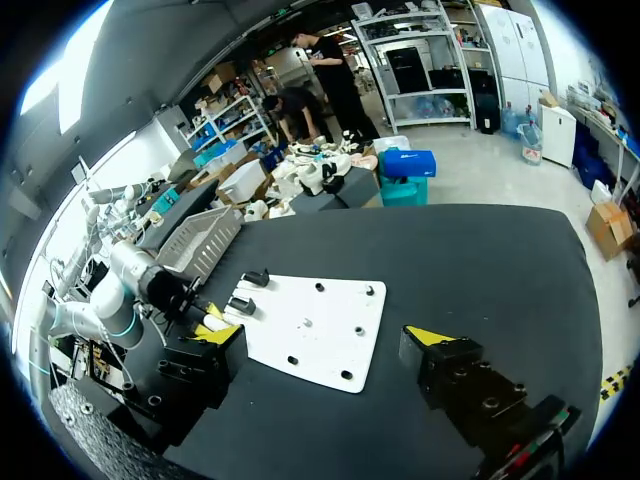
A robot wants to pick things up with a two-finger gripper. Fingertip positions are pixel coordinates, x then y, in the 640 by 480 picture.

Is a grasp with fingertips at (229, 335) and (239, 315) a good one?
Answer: No

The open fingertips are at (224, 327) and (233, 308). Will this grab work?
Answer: No

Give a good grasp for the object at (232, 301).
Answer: [[238, 322], [251, 293]]

